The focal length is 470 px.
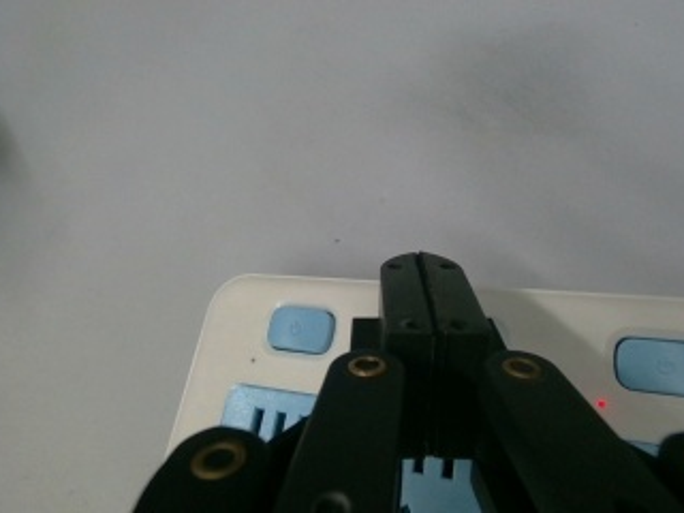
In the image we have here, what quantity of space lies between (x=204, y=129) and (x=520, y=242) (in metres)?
0.150

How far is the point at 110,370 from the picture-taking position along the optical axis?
181 millimetres

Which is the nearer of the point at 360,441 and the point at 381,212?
the point at 360,441

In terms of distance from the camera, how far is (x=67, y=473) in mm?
170

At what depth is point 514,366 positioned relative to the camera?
0.225ft

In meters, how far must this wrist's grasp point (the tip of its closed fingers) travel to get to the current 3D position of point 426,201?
0.056

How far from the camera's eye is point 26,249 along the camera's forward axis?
228mm

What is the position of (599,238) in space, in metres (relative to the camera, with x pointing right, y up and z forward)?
(0.076, 0.005, 0.133)

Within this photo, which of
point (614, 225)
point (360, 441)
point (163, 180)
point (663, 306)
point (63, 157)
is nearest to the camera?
point (360, 441)

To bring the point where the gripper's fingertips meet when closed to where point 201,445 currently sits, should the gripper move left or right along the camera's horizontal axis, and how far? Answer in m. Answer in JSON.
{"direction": "left", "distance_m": 0.033}

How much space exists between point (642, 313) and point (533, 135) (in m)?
0.078

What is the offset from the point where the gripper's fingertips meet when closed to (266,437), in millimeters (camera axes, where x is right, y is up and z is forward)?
(-34, -38, 4)

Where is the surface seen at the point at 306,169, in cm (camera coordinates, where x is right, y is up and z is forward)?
(-1.3, 3.4, 18.4)

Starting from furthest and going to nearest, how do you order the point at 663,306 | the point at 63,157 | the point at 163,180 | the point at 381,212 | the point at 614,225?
the point at 63,157 > the point at 163,180 > the point at 381,212 > the point at 614,225 > the point at 663,306

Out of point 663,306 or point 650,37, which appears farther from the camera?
point 650,37

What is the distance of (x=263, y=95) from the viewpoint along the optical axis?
211 millimetres

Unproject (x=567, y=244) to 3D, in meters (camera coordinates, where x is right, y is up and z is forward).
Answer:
(0.068, 0.004, 0.136)

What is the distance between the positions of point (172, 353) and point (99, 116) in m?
0.148

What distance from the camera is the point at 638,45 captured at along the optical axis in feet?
0.501

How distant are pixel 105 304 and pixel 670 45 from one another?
0.230 metres

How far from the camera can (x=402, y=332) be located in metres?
0.075

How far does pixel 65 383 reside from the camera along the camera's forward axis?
187 mm

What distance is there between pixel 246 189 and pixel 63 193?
0.350 feet

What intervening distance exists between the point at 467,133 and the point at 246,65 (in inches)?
4.62

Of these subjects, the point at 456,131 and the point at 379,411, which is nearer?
the point at 379,411

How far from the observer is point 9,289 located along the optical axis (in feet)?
0.724

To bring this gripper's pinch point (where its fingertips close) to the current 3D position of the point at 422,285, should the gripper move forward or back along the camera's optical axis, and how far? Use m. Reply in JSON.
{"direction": "back", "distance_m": 0.021}
